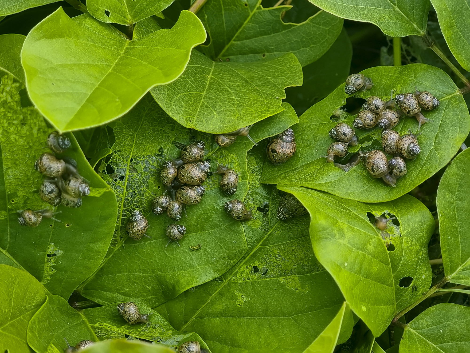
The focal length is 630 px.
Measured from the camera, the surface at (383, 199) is 273 mm away.
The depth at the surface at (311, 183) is 273 mm.
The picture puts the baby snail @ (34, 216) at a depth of 260 mm.
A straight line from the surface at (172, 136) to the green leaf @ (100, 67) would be 55 mm long.
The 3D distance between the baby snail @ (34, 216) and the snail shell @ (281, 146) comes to 109 mm.
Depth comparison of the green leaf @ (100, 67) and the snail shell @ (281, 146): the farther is the snail shell.
